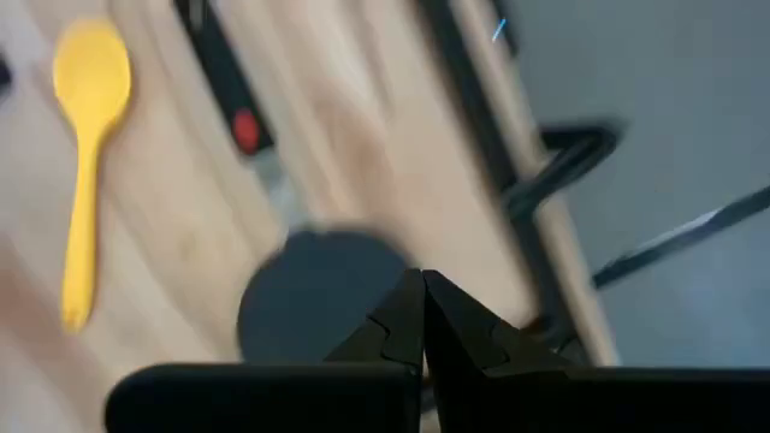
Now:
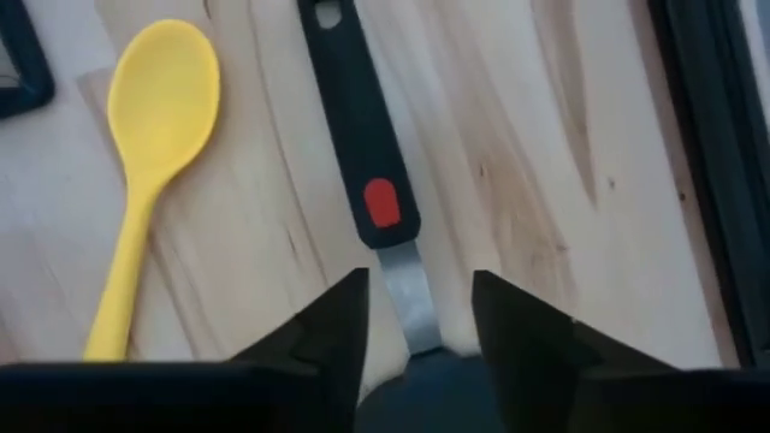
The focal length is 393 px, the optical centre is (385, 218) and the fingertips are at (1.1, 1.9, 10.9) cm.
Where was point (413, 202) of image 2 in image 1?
[268, 123]
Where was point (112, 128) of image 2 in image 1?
[59, 94]
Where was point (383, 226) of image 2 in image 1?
[251, 142]
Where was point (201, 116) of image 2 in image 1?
[120, 80]
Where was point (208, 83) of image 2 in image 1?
[121, 60]
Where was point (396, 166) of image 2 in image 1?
[255, 102]
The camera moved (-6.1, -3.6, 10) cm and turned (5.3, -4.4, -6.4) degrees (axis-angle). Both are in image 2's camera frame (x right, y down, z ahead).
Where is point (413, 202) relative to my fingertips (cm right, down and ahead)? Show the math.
Match in image 1: (268, 123)
Lens distortion: small
Without the rotation = (268, 123) rotated by (-5.3, 4.4, 6.4) degrees = (311, 152)
Shift in x = 311 - 413 = -102 px
Pixels from centre = 311 - 385 = -74 px
Depth = (focal length · move right - pixels from centre · move ahead) / shift = (393 · (-6.1) - (-74) · 10) / (-102) = (-2397.3 - (-740)) / (-102) = -1657.3 / (-102) = 16.2 cm
Right of the camera = (x - centre x) · depth / focal length = (413 - 385) · 16.2 / 393 = 1.2 cm
Down from the camera = (y - centre y) · depth / focal length = (202 - 218) · 16.2 / 393 = -0.7 cm
From the fingertips = (right, down, depth) - fingertips = (1.2, -0.7, 16.2) - (1.1, 1.9, 10.9) = (0.1, -2.6, 5.3) cm
Is that point where the fingertips would close? no
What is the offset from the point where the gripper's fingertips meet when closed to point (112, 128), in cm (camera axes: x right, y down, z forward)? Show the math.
Match in image 1: (59, 94)
Lens distortion: small
Without the rotation = (59, 94) rotated by (-5.3, 4.4, 6.4) degrees = (127, 108)
Shift in y = 108 - 128 = -20 px
Pixels from centre = 108 - 218 = -110 px
Depth = (focal length · move down - pixels from centre · move ahead) / shift = (393 · (-3.6) - (-110) · 10) / (-20) = (-1414.8 - (-1100)) / (-20) = -314.8 / (-20) = 15.7 cm
Right of the camera = (x - centre x) · depth / focal length = (112 - 385) · 15.7 / 393 = -10.9 cm
Down from the camera = (y - centre y) · depth / focal length = (128 - 218) · 15.7 / 393 = -3.6 cm
From the fingertips = (right, down, depth) - fingertips = (-10.9, -3.6, 15.7) - (1.1, 1.9, 10.9) = (-12.0, -5.5, 4.8) cm
Is that point where the fingertips would close? no
